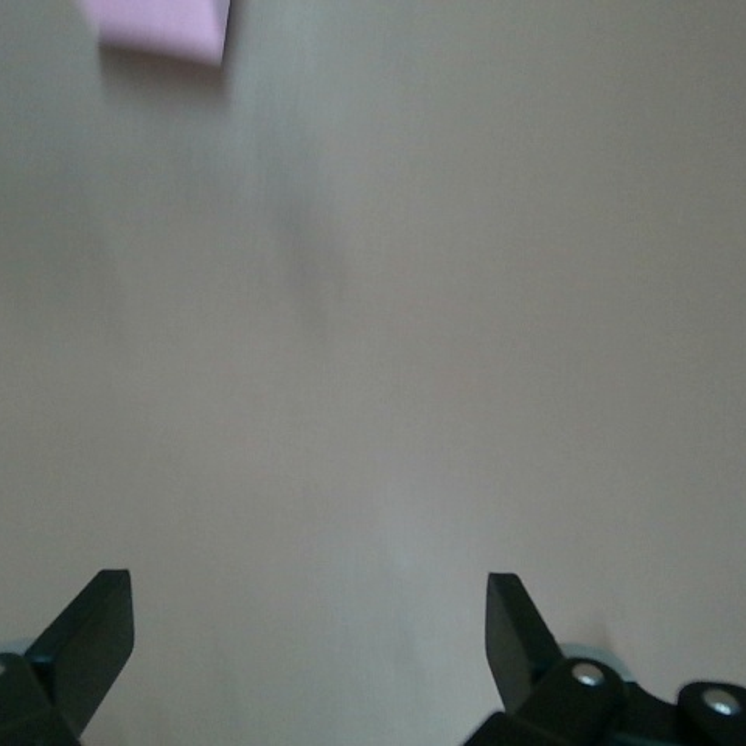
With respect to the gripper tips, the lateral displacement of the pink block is 5.7 centimetres left.
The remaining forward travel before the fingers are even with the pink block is 10.9 centimetres.
